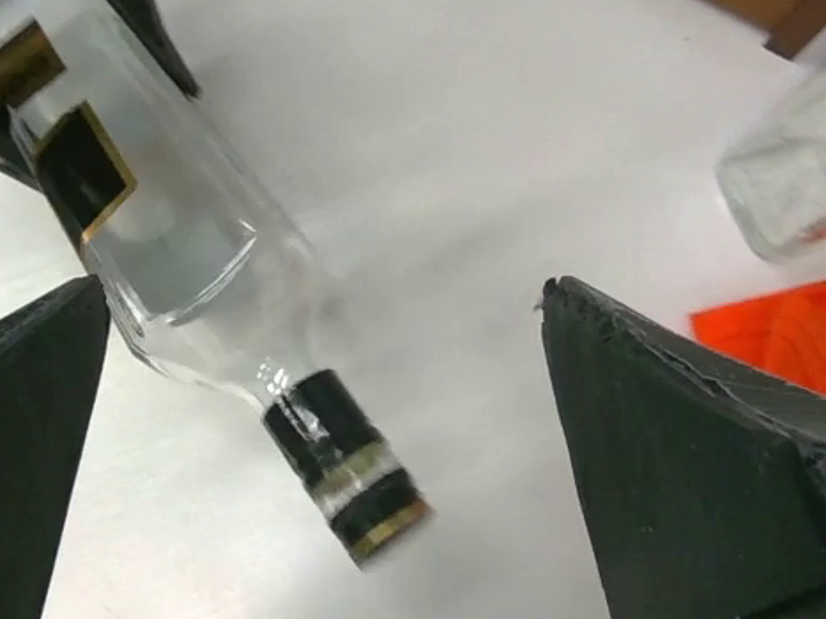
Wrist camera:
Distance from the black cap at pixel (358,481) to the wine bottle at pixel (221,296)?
About 6.9 cm, straight-line.

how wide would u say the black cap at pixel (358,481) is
My estimate is 2.7 cm.

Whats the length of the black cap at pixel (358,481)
It comes to about 5.3 cm.

